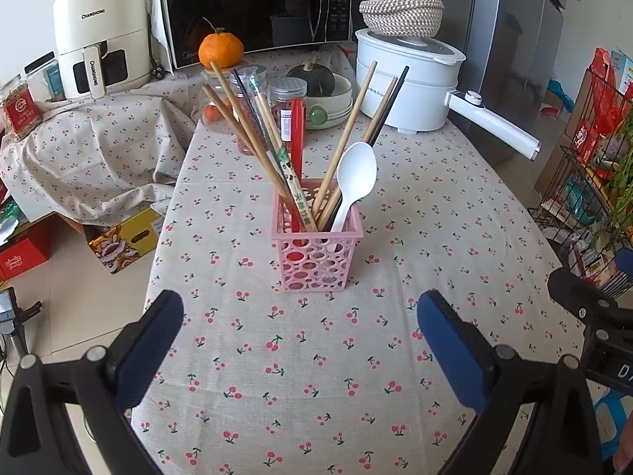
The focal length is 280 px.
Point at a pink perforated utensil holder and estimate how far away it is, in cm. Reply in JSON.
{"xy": [317, 257], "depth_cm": 25.2}
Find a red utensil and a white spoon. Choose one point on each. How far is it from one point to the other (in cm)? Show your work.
Red utensil: at (297, 142), depth ≈ 24.7 cm
White spoon: at (355, 177), depth ≈ 23.7 cm
Offset across the image ≈ 6.0 cm
Depth offset = 24.7 − 23.7 = 1.0 cm
Straight-line distance = √(offset across the image² + depth offset²) = √(6.0² + 1.0²) = 6.1 cm
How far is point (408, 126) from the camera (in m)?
0.509
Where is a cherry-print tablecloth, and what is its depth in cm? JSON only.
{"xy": [312, 383], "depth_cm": 22.5}
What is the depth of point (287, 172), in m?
0.245
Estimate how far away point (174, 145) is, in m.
0.578
